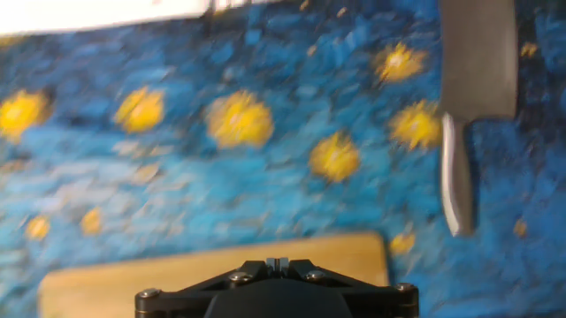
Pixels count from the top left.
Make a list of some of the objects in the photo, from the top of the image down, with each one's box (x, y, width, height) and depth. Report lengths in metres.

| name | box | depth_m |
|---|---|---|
| metal cleaver knife | [439, 0, 79, 236] | 0.423 |
| wooden cutting board | [38, 233, 351, 85] | 0.390 |

